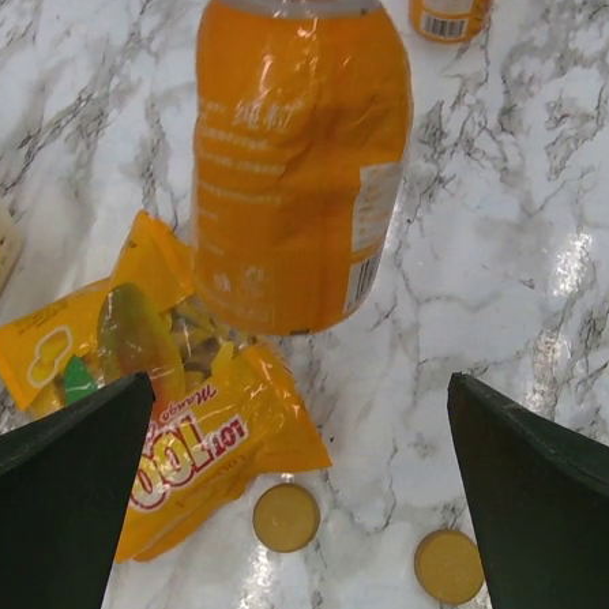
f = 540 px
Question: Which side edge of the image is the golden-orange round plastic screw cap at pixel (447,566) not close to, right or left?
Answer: Left.

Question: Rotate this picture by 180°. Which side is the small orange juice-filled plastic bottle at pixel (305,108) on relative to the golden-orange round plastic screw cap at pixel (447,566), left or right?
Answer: Right.

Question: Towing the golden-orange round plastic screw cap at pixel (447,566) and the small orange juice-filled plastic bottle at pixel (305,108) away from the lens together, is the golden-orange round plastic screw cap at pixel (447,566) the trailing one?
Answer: No.

